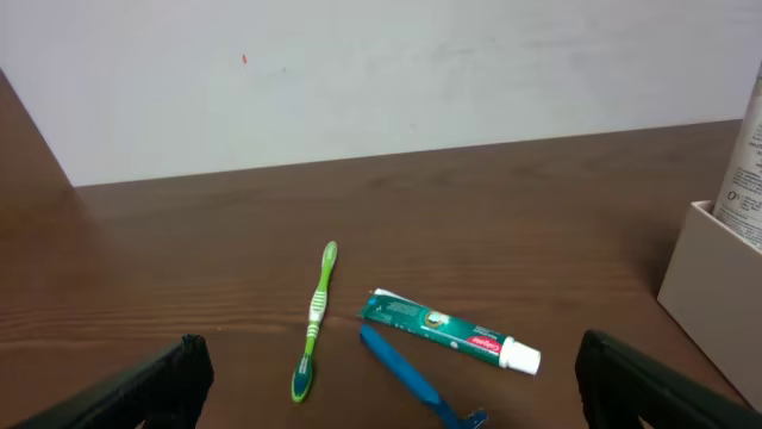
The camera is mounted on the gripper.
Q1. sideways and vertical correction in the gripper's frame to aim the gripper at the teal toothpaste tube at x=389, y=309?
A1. right: 0.005 m / down: 0.136 m

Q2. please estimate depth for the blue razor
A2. 0.281 m

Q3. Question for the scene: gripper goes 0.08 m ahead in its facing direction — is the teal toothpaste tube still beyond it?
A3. yep

